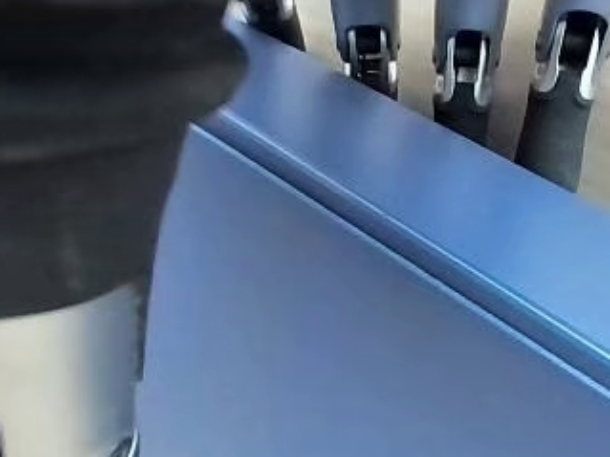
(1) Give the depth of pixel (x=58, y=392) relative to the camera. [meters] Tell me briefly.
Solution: The camera sees pixel (x=58, y=392) at a depth of 0.070 meters.
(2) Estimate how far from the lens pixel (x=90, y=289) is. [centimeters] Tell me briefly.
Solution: The distance from the camera to pixel (x=90, y=289) is 6.4 centimeters.
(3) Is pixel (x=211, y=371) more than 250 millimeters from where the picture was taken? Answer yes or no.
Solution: No.
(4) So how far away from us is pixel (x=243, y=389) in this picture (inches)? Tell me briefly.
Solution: The z-distance from the camera to pixel (x=243, y=389) is 4.8 inches.
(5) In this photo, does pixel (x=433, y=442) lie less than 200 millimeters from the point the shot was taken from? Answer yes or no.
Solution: Yes.
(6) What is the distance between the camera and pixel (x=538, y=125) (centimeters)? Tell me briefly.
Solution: Pixel (x=538, y=125) is at a depth of 12.9 centimeters.
